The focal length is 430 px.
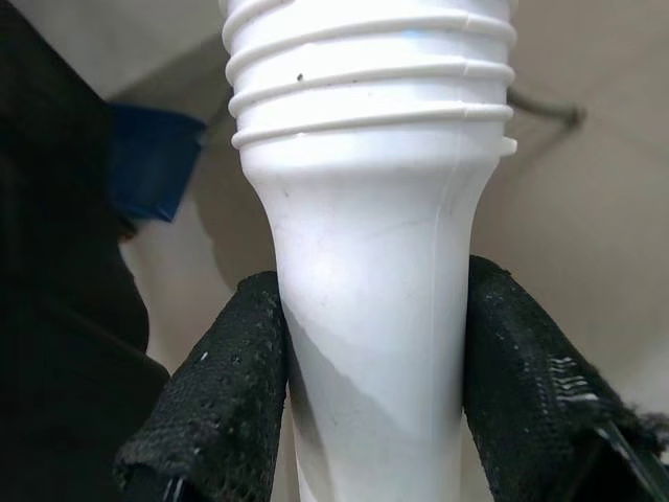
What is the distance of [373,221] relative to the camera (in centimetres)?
6.3

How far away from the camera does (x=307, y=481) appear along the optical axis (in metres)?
0.089

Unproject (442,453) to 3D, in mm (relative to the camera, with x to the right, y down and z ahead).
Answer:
(21, 39, 82)

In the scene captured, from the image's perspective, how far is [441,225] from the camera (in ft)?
0.217

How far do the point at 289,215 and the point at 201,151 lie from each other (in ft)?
2.847

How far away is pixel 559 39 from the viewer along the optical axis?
80.4 cm

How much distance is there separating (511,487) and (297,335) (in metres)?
0.041

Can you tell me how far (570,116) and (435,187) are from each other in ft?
2.706

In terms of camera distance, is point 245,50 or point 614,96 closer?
point 245,50

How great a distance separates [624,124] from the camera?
0.728 meters

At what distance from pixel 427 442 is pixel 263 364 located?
0.036m

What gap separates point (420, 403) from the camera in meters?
0.075

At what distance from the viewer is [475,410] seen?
77 mm

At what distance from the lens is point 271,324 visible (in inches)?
2.93

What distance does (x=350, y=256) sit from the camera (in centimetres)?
6.6

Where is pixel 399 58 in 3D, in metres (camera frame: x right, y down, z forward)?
(0.009, -0.026, 0.057)

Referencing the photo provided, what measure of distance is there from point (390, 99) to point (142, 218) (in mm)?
841

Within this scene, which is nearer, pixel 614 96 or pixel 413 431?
pixel 413 431

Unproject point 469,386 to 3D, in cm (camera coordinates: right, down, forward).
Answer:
(2.5, 2.5, 7.9)

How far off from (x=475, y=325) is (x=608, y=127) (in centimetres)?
82.8
